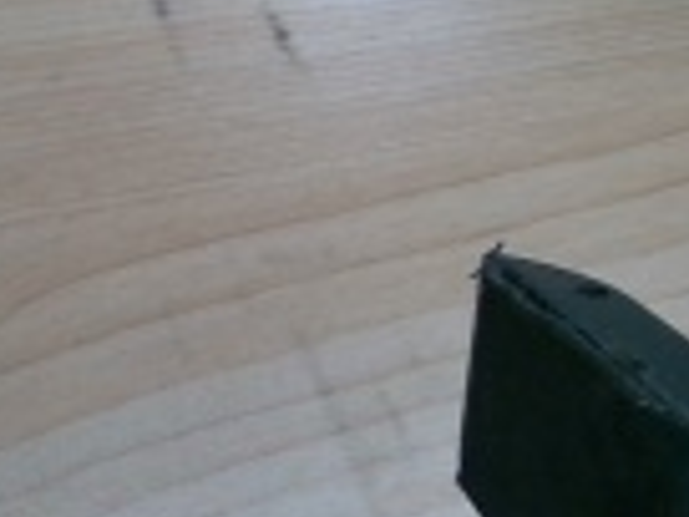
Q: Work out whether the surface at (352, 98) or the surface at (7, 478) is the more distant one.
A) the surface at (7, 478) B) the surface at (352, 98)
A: B
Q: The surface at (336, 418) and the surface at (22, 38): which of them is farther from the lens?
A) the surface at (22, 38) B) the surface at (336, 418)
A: A
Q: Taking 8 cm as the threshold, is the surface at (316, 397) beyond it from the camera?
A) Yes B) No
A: A
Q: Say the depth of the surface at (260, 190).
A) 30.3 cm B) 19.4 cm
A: B
